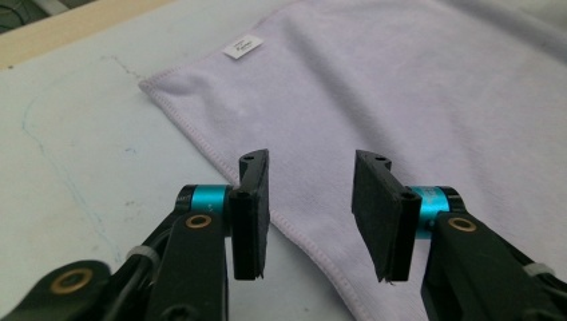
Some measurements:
How far away from the viewer does pixel 459,113 sit? [centimetres] Digits only.
Answer: 20.9
ok so pixel 228,90 and pixel 63,158, which one is further away from the camera in this shot
Answer: pixel 228,90
Does pixel 107,225 fall at a range of less than 10 cm from the camera?
Answer: No.
How far off is pixel 270,269 from whoever took this picture? [centimetres] Digits only.
Answer: 14.5
If I drew a straight line from pixel 107,225 to pixel 228,90, how long would it be? [centimetres] Digits only.
Answer: 11.3
Depth reading at pixel 20,170? [centimetres] Digits only.
Answer: 16.4
how far between pixel 270,269 and pixel 20,170
[centimetres] Digits only.
Answer: 15.2
